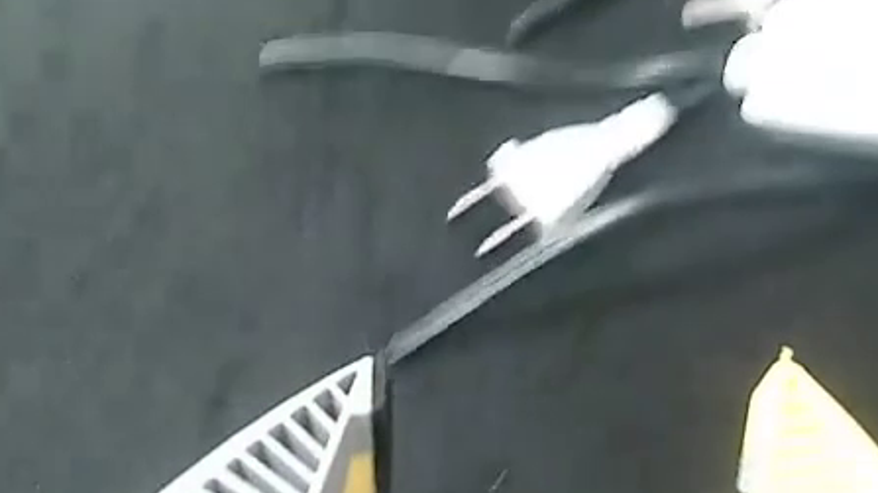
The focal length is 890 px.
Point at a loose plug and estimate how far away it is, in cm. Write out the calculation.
Location: (556, 169)
Opposite edges: (544, 132), (590, 205)
Size in pixels = √((590 - 544)² + (205 - 132)²) = 86 px
Actual size ≈ 2.0 cm
Depth = focal length · actual size / size in pixels = 890 · 2.0 / 86 = 20.7 cm
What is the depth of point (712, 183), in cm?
19.8
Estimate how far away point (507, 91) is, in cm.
22.4
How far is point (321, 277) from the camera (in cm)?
20.9
